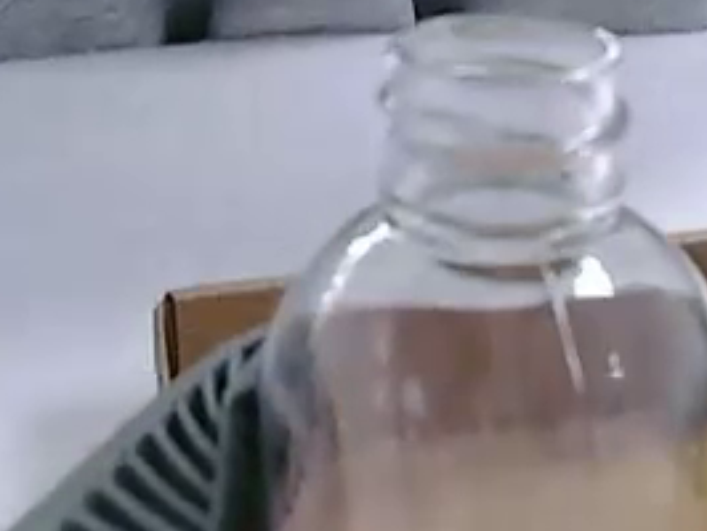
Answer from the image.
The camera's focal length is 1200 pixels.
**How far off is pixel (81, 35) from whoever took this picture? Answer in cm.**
45.3 cm.

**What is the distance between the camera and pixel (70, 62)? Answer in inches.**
19.3 in.

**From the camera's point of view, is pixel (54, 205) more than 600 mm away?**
No.

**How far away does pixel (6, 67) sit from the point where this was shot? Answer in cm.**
48.5 cm.

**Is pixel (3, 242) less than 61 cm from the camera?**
Yes.

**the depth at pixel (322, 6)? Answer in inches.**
17.8 in.

